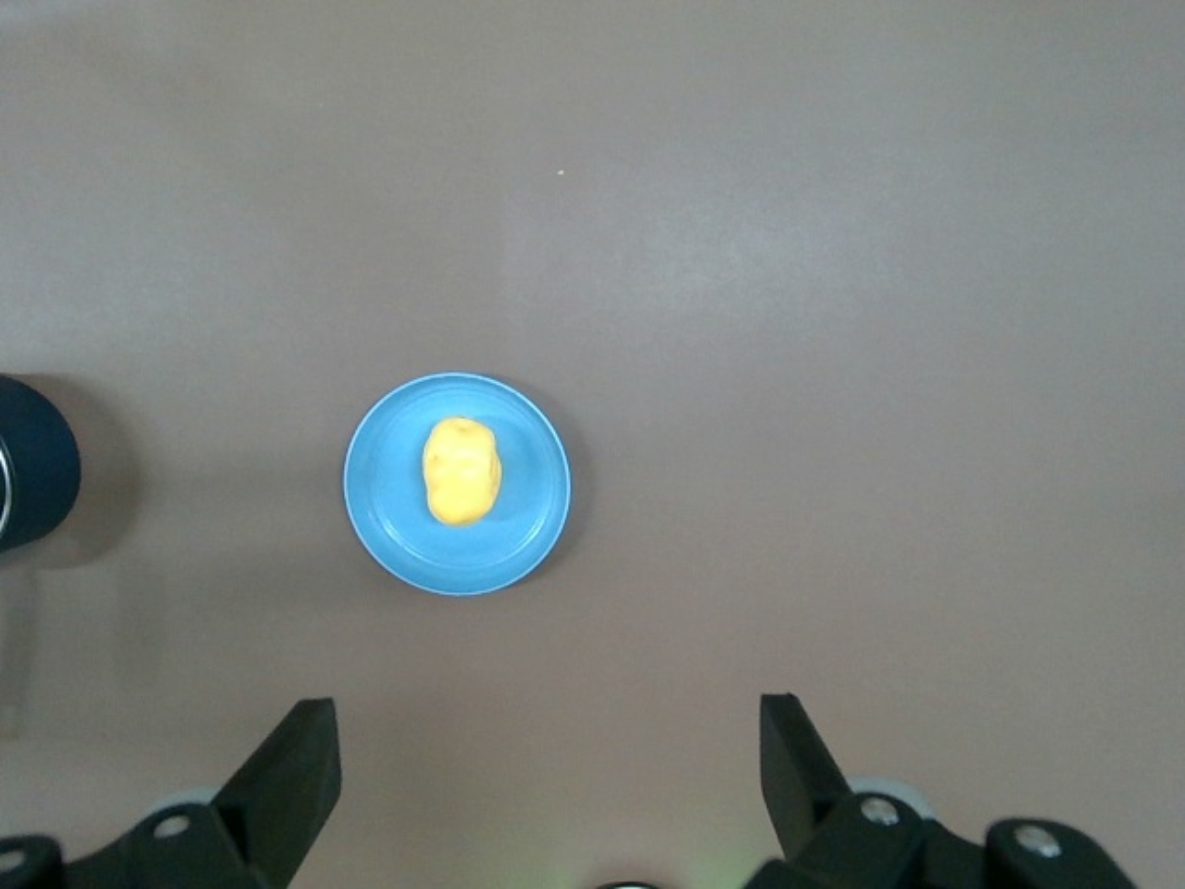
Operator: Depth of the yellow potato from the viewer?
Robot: ~588 millimetres.
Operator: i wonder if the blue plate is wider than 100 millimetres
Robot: Yep.
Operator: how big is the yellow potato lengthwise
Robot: ~90 millimetres.
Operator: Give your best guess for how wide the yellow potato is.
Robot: ~64 millimetres.
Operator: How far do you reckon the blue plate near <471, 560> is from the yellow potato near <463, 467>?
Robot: ~104 millimetres.
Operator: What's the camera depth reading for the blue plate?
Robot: ~648 millimetres.
